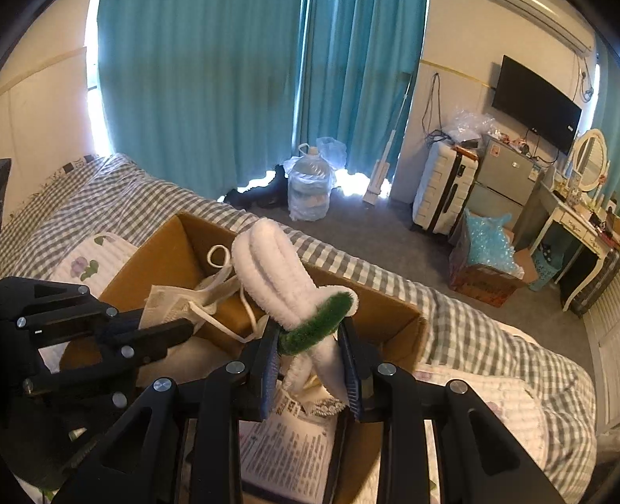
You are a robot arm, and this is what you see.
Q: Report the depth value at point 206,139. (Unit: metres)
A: 1.19
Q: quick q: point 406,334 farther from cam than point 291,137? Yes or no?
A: No
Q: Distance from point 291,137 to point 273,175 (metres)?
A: 0.39
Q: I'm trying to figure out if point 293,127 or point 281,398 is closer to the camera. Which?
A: point 281,398
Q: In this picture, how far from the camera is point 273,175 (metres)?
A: 1.92
